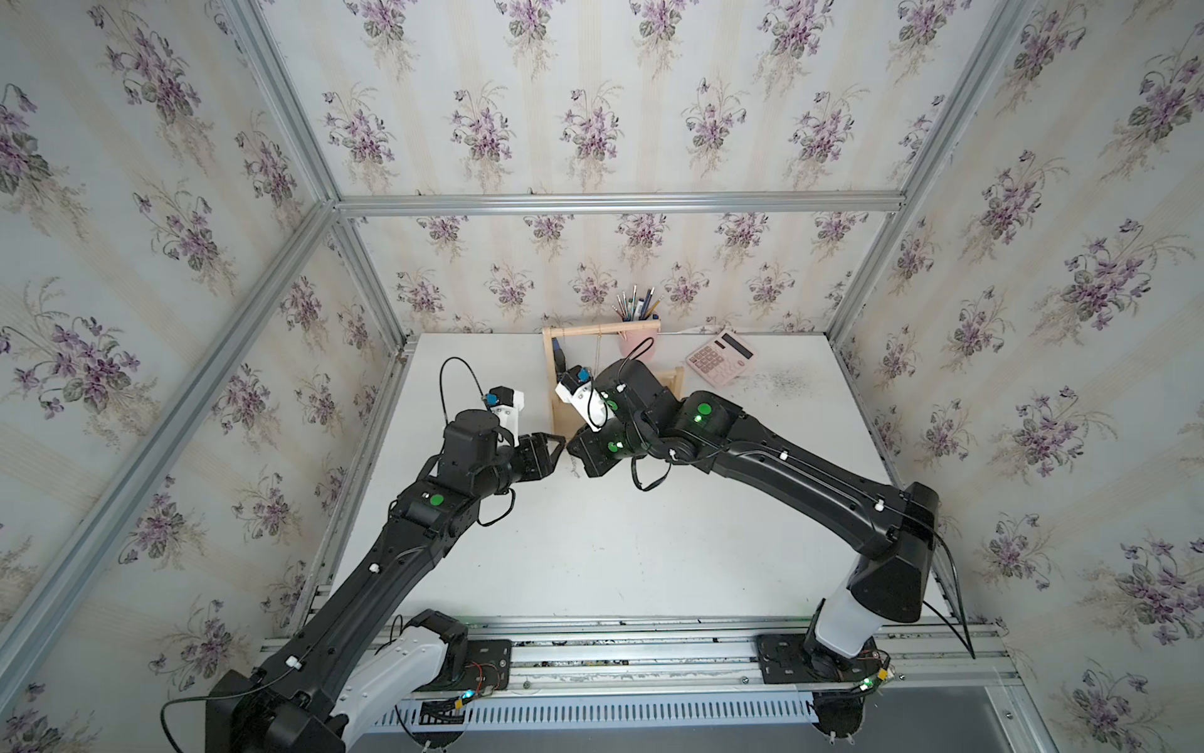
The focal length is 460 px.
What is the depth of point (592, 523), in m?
0.905
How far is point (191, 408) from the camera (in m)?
0.603
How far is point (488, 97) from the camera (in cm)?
83.7
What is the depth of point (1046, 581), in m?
0.704
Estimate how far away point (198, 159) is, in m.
0.656
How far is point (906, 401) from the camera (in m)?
1.016
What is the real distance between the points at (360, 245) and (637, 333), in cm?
65.9
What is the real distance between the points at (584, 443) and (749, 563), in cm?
46.8
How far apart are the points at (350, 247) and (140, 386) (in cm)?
52.8
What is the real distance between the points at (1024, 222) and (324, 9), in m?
1.172
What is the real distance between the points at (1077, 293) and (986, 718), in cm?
66.1
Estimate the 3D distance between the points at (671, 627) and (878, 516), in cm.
50.5
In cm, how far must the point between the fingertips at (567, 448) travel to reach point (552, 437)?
2.9
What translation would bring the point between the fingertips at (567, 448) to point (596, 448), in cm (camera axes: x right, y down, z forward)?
4.7, -1.4, -9.0
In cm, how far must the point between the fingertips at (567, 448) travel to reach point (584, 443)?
11.0
